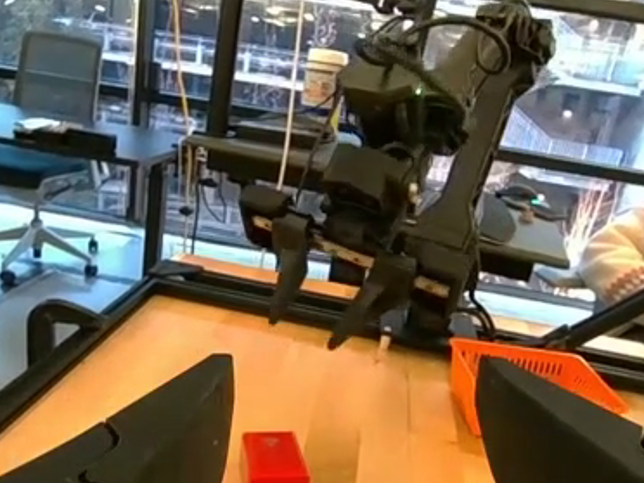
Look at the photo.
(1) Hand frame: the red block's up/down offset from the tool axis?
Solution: down: 0.227 m
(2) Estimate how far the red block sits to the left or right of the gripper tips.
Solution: left: 0.032 m
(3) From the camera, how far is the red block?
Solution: 0.433 m
